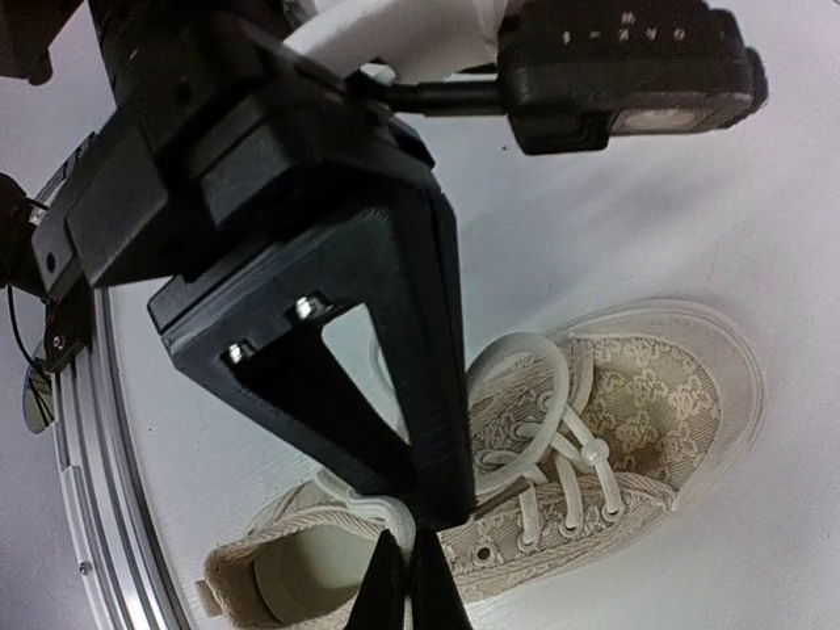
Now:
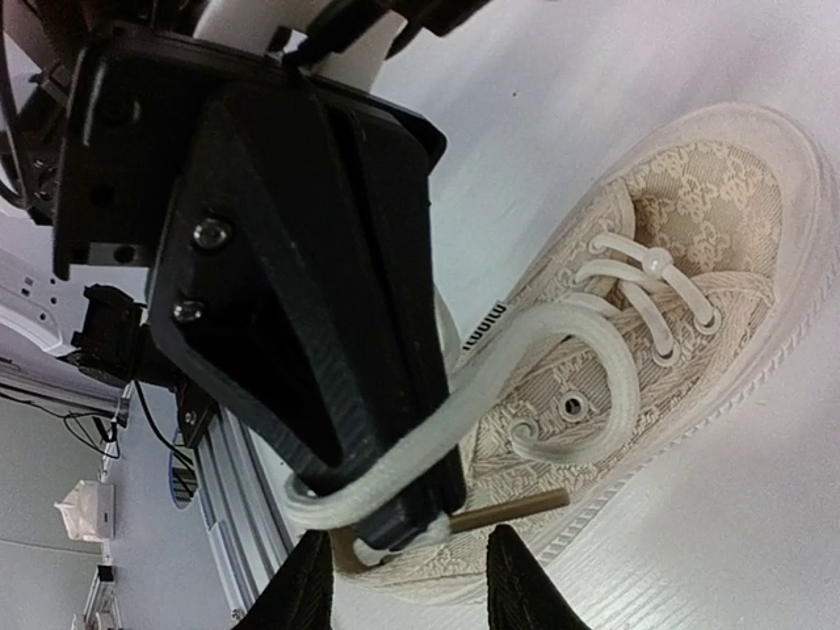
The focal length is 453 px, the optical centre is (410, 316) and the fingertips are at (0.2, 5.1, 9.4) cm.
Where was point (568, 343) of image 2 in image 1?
[497, 502]
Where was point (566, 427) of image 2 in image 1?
[473, 569]
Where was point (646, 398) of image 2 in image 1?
[543, 557]
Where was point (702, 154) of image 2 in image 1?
[673, 359]
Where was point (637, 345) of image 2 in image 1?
[551, 516]
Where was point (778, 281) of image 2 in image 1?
[680, 496]
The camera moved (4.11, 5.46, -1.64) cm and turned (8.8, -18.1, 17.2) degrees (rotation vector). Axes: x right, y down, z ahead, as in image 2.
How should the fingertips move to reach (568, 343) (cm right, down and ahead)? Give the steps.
In image 1: (497, 502)
Lens distortion: small
Without the rotation = (497, 502) rotated by (-8.8, 18.1, -17.2) degrees = (754, 557)
Disparity in y = 557 - 343 = 214 px
Pixels from centre = 557 - 316 = 241 px
Depth = (focal length * move down - pixels from centre * move ahead) / disparity = (453 * 5.46 - 241 * (-1.64)) / 214 = (2473.38 - (-395.24)) / 214 = 2868.62 / 214 = 13.4 cm
Right of the camera: about 4.9 cm
Down from the camera: about 0.8 cm
From the fingertips = (right, down, depth) - fingertips = (4.9, 0.8, 13.4) - (0.2, 5.1, 9.4) = (4.7, -4.3, 4.0) cm
Would the fingertips close on that exact spot? no
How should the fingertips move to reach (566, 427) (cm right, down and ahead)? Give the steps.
In image 1: (473, 569)
Lens distortion: too large to triangulate
Depth by eye: about 12.0 cm
Right of the camera: about 4.4 cm
Down from the camera: about 3.1 cm
From the fingertips = (right, down, depth) - fingertips = (4.4, 3.1, 12.0) - (0.2, 5.1, 9.4) = (4.2, -2.0, 2.6) cm
Would the fingertips close on that exact spot? no
